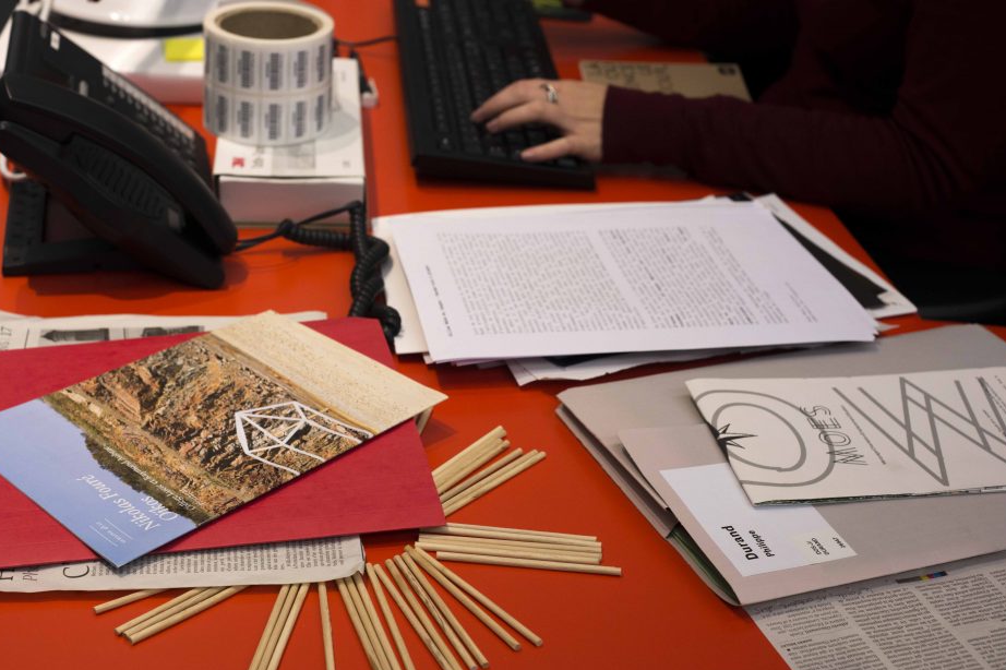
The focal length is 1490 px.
more remote of the spot at (731,636) and the printed document at (621,283) = the printed document at (621,283)
camera depth of the booklet with landscape photo at (192,430) = 0.78 m
camera-to-wooden stick at (533,564) distance = 0.75 m
distance from the printed document at (621,283) to the wooden stick at (533,564) = 0.25 m
camera range to the black office telephone at (129,179) = 0.87 m
farther from viewpoint the spot at (126,527) vs the spot at (927,409) = the spot at (927,409)
straight-line distance the booklet with landscape photo at (192,430) to the black office telephone at (129,179) = 0.18 m
